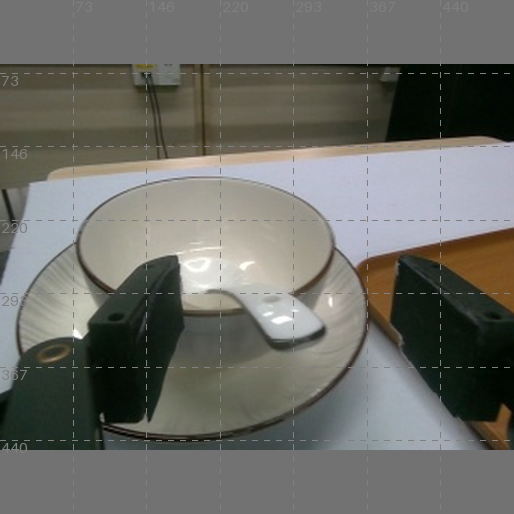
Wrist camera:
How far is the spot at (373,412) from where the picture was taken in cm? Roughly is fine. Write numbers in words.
Seventeen centimetres.
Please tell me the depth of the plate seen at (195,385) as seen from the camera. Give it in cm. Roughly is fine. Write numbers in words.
Sixteen centimetres.
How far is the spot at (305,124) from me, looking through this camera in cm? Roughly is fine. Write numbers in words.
One hundred fifty-nine centimetres.
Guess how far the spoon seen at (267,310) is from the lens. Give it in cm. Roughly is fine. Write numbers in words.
Ten centimetres.
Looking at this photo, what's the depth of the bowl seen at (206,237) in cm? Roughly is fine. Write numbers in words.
Twenty centimetres.
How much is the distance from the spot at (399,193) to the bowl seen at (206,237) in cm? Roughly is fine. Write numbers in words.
Twenty-seven centimetres.
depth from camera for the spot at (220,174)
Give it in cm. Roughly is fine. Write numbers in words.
Forty centimetres.
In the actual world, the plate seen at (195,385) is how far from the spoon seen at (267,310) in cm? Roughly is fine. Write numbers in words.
Eight centimetres.
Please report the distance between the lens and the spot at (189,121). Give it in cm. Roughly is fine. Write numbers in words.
One hundred thirty-six centimetres.
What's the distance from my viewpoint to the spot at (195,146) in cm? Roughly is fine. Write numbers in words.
One hundred forty-two centimetres.
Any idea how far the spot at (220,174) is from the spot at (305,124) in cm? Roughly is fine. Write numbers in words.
One hundred thirty-two centimetres.
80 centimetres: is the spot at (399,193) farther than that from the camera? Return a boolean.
False
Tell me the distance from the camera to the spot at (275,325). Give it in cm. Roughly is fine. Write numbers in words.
Ten centimetres.
